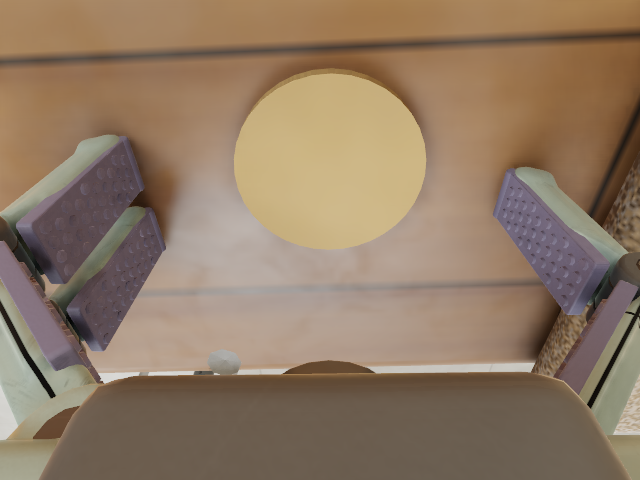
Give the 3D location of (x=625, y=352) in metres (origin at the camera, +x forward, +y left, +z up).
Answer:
(0.071, -0.057, -0.021)

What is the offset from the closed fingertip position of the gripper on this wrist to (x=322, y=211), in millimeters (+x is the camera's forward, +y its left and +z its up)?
(-3, 0, -7)

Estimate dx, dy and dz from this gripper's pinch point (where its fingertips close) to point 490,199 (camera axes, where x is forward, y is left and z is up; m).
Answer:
(0.001, -0.058, -0.002)

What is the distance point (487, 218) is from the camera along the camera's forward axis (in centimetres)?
13.7

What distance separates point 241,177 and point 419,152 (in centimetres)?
5.6

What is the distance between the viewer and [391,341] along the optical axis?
178mm

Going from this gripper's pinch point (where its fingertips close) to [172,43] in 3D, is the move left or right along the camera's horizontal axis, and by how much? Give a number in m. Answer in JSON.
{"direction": "left", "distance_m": 0.041}

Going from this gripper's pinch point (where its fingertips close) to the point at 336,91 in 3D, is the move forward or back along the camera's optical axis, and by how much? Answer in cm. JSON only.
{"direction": "back", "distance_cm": 2.7}

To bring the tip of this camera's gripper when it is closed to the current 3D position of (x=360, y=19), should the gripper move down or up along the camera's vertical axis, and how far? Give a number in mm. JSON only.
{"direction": "up", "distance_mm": 42}

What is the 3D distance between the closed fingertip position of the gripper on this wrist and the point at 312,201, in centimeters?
0.8

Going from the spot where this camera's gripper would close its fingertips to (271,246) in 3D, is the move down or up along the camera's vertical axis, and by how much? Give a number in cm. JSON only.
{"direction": "down", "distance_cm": 1.9}

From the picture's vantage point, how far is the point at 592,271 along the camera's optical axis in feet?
0.29

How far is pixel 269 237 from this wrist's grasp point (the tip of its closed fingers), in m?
0.03

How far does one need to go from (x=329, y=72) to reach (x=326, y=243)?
0.188 feet

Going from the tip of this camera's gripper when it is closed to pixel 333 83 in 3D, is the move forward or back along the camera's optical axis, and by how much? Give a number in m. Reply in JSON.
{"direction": "back", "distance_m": 0.028}

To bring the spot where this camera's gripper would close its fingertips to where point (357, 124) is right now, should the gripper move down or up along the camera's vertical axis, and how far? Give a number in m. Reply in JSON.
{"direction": "up", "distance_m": 0.017}

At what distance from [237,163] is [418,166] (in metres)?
0.06

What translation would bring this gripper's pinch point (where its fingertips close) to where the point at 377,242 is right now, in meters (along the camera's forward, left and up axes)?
(0.012, -0.020, -0.017)

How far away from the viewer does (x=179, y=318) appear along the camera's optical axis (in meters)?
0.17

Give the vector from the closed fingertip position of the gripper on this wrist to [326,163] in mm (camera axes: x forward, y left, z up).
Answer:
(-14, -1, 7)
